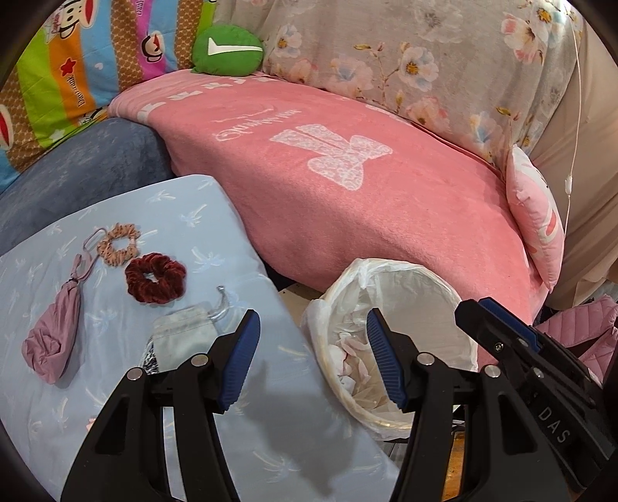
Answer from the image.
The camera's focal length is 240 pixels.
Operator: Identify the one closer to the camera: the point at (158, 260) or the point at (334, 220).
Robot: The point at (158, 260)
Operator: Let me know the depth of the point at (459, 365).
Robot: 27.4cm
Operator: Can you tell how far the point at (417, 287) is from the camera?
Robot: 36.3cm
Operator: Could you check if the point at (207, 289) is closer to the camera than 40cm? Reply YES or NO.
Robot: YES
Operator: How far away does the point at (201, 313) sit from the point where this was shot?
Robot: 22.4cm
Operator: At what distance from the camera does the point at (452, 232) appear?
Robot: 39.0cm
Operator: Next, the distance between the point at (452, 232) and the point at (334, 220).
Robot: 22.5cm
